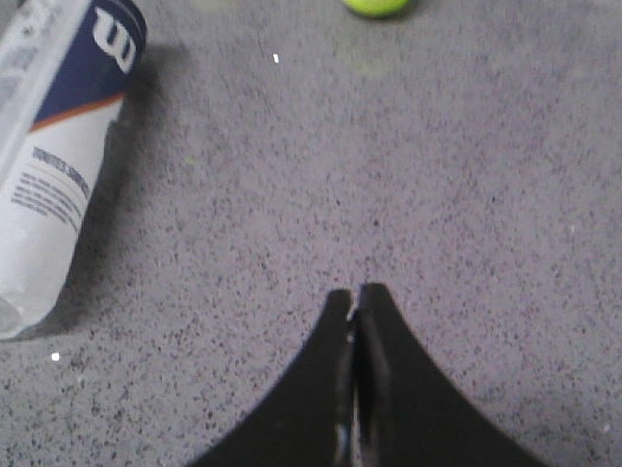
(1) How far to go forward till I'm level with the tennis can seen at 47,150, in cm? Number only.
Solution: 18.4
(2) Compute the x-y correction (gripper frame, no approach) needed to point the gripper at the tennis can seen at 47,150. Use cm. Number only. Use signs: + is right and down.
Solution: [-15.9, 2.2]
